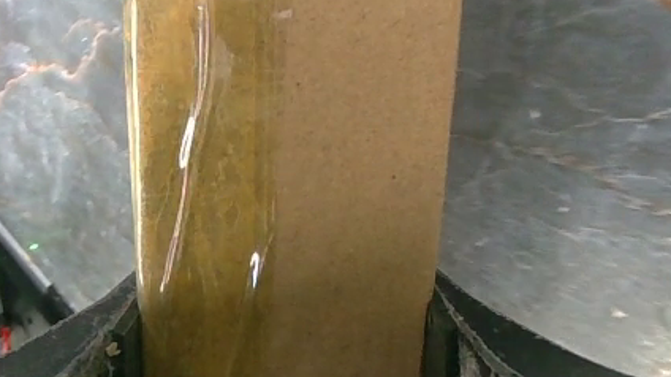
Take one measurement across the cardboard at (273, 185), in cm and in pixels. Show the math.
Real size ≈ 5.1 cm
Opposite edges: (133, 185), (442, 185)
Apparent size = 442 - 133 = 309 px
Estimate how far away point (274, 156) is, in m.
0.10
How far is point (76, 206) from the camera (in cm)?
34.5
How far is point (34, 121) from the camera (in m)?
0.35
